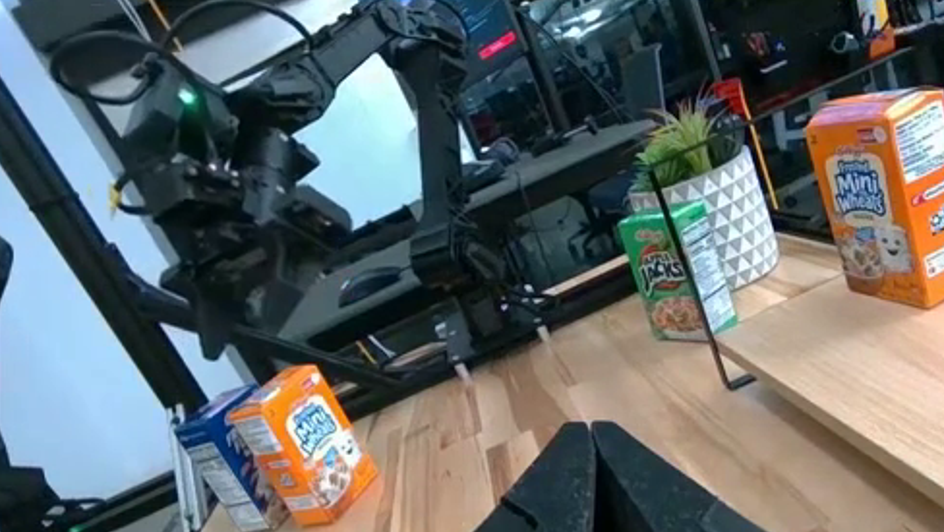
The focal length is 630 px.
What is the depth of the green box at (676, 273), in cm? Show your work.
Real size ≈ 8.0 cm
Edges: (638, 284), (718, 262)
Size in pixels = √((718 - 638)² + (284 - 262)²) = 83 px
Depth = focal length · real size / size in pixels = 630 · 8.0 / 83 = 60.7 cm
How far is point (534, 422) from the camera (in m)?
0.575
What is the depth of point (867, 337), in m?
0.383
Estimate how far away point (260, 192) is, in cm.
52.0
